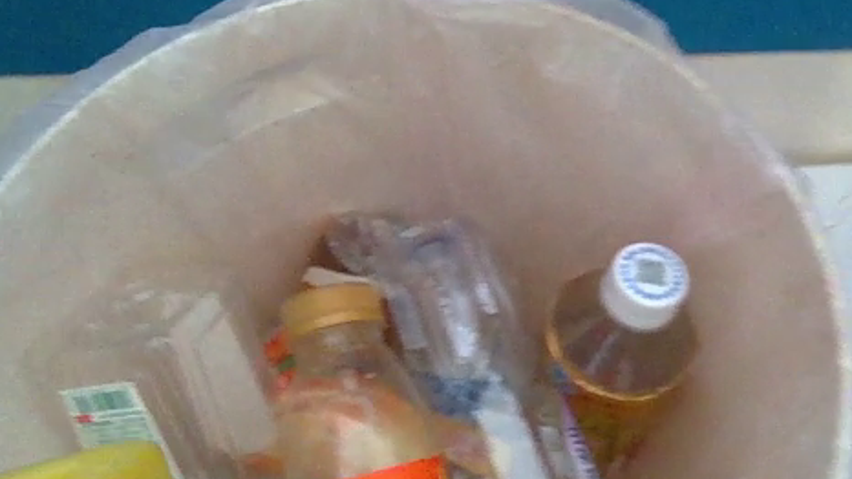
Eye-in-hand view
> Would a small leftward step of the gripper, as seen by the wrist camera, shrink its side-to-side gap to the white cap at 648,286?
no
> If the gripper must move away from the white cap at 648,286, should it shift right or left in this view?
left
